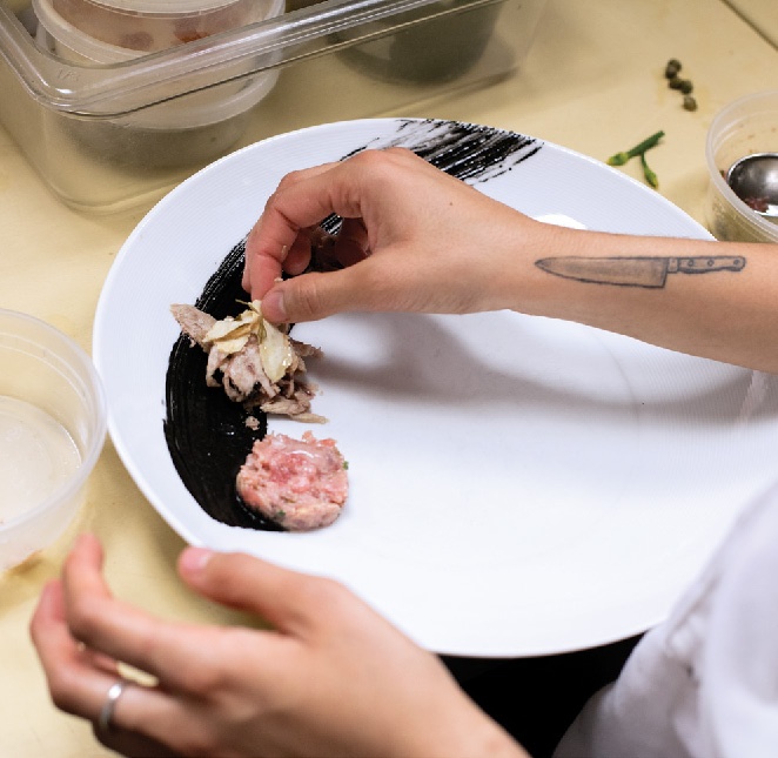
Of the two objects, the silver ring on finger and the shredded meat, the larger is the shredded meat.
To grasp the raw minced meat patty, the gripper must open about 47 mm.
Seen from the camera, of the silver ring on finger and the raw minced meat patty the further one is the raw minced meat patty.
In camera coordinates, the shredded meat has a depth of 660 mm.
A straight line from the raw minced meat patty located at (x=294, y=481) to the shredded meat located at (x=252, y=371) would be 59 mm long.
